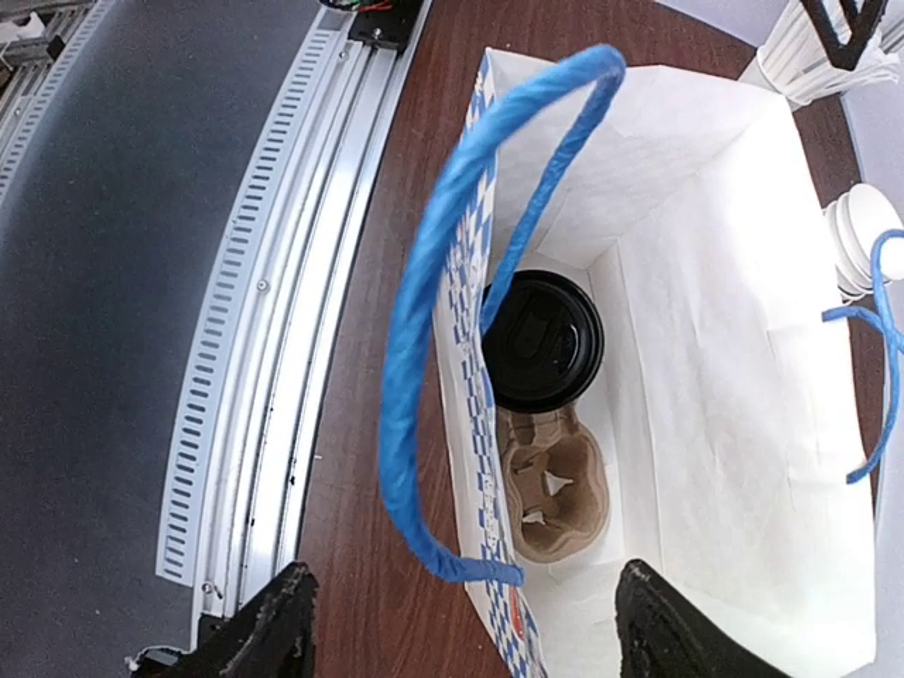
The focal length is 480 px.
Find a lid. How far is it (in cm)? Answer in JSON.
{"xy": [544, 338], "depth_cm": 28.1}
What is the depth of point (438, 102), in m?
0.462
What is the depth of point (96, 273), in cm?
37.7
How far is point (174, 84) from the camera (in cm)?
42.6
